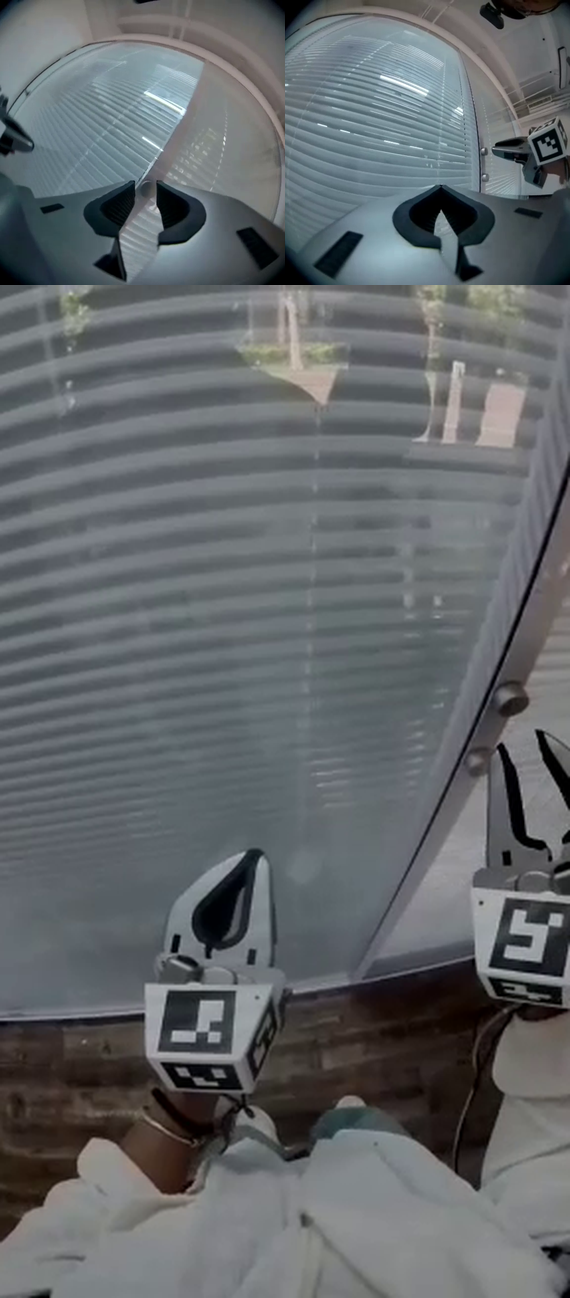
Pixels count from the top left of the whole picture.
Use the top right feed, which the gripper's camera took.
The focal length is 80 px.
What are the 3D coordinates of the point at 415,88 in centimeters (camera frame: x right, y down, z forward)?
(-4.4, -17.5, 24.9)

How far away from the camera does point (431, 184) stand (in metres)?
0.20

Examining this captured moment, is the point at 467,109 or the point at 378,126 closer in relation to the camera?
the point at 378,126

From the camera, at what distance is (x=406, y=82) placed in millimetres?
239

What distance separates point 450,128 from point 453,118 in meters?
0.05

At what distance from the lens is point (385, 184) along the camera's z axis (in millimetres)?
158

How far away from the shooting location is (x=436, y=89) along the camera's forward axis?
0.29 meters

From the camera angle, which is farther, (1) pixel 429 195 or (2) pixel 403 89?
(2) pixel 403 89

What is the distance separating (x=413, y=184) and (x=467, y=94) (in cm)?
48.6

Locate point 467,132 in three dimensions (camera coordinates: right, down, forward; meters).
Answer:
(0.160, -0.042, 0.309)

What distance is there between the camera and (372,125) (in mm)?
176

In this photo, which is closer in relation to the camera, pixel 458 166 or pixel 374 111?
pixel 374 111

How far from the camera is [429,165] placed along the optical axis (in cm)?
21.3

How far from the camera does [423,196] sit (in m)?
0.07

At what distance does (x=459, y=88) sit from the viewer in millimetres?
369

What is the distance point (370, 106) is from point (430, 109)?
168 millimetres

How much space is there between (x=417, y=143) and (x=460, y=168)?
0.16 meters
